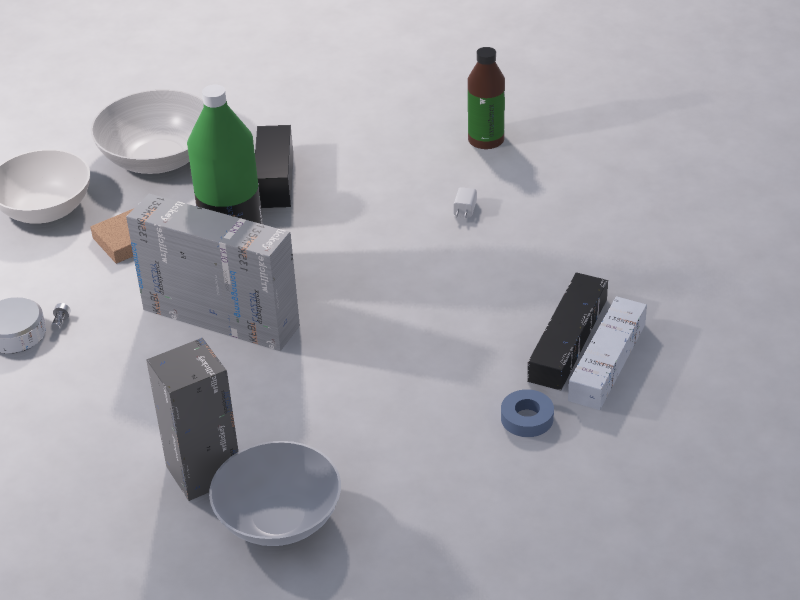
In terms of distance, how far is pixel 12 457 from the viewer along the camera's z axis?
2005mm

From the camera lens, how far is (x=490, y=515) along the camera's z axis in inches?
74.99

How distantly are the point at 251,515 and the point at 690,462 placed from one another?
544 mm

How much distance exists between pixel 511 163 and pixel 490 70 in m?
0.15

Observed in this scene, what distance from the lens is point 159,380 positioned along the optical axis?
1.84 metres

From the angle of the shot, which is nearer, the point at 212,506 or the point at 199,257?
the point at 212,506

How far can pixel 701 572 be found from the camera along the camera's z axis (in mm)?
1828

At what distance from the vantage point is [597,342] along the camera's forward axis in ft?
6.81

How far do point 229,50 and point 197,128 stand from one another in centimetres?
67.1

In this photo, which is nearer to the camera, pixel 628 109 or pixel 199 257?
pixel 199 257

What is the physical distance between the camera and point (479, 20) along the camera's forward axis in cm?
277.4

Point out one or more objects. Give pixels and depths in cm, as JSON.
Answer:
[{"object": "bowl", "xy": [275, 492], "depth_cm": 193.8}, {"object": "bottle", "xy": [486, 101], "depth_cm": 242.1}]

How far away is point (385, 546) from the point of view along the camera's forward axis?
1873 mm

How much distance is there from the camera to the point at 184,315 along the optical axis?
218.1 centimetres

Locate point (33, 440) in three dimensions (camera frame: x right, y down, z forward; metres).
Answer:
(-0.469, 0.180, 2.027)

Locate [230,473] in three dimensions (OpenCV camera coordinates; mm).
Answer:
(-206, 211, 1923)

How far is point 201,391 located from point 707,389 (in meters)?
0.67

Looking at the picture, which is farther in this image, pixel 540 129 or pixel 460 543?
pixel 540 129
